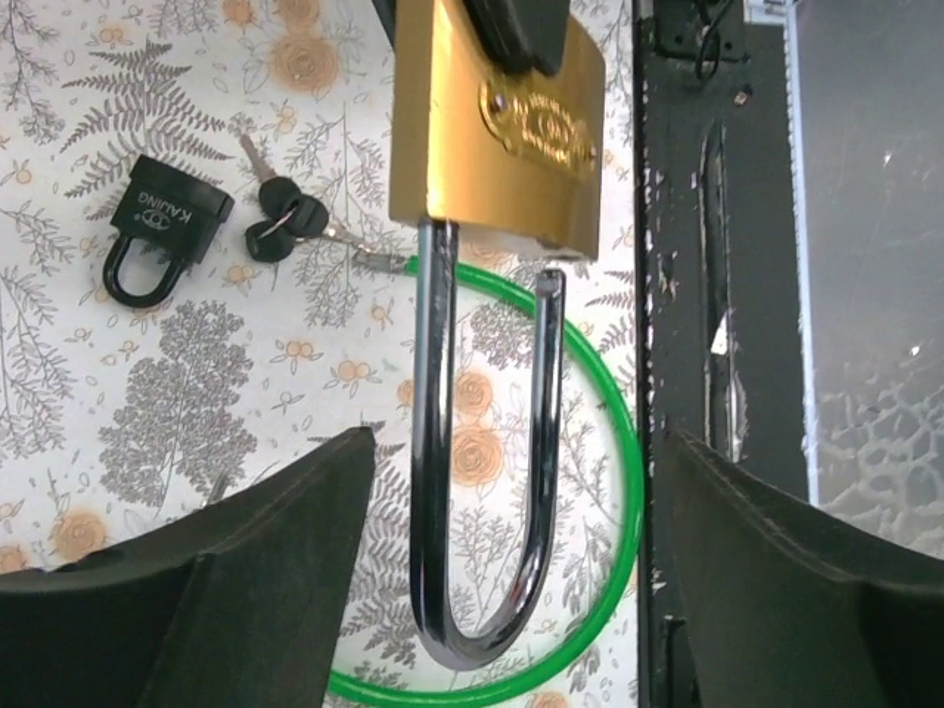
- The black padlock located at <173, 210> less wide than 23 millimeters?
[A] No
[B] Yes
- [A]
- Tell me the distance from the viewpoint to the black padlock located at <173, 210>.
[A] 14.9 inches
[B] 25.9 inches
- [A]
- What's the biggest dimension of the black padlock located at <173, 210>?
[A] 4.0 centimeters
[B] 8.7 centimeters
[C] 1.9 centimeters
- [B]
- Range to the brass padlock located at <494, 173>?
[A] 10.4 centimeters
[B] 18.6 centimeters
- [A]
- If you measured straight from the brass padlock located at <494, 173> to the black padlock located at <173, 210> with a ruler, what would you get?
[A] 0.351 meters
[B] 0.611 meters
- [A]
